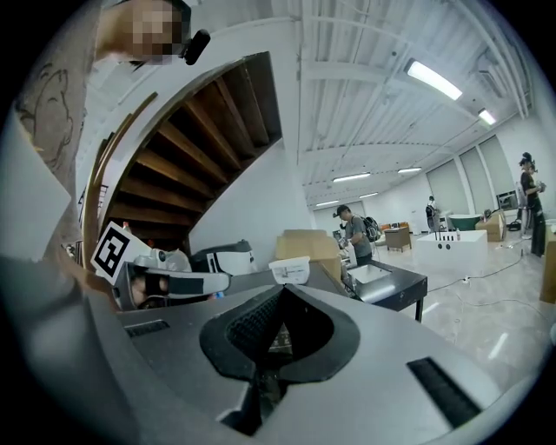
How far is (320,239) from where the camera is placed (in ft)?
3.93

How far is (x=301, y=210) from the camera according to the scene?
1.97 meters

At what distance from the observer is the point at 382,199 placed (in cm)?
430.8

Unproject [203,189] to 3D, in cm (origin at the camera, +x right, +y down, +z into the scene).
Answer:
(-102.4, -40.2, 150.3)

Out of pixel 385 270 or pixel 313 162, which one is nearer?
pixel 385 270

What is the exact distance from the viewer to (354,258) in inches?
53.11

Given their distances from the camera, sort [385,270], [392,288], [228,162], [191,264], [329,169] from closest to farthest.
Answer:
[392,288] → [385,270] → [191,264] → [228,162] → [329,169]

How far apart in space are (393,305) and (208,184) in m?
2.23

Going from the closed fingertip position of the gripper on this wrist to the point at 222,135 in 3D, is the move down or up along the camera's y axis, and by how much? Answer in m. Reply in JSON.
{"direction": "up", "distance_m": 0.999}

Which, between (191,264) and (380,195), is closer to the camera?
(191,264)

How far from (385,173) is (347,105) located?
357.4 centimetres

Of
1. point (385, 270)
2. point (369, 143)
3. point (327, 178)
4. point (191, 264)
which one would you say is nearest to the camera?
point (385, 270)

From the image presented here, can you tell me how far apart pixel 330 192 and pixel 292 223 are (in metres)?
3.35

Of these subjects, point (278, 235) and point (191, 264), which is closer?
point (191, 264)

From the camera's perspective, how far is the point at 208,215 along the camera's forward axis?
1.77 meters

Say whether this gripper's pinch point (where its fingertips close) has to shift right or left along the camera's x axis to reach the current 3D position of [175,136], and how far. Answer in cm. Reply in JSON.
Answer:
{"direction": "left", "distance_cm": 86.8}

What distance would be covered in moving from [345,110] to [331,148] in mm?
983

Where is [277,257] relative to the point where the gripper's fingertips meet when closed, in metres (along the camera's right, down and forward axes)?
(-0.044, 0.251, 0.962)

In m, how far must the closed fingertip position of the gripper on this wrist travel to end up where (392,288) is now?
1.00

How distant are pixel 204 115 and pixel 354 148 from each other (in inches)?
110.15

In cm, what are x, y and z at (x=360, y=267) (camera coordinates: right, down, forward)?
(87.0, 51.9, 131.2)

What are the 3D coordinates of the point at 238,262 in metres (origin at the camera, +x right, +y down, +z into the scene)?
(-0.460, 0.415, 1.262)

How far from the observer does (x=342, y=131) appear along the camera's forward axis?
1974 millimetres

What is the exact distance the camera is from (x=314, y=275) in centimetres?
55.6

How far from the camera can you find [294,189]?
1879mm

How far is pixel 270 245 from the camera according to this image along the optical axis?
1789 mm

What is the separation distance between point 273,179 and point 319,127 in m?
1.17
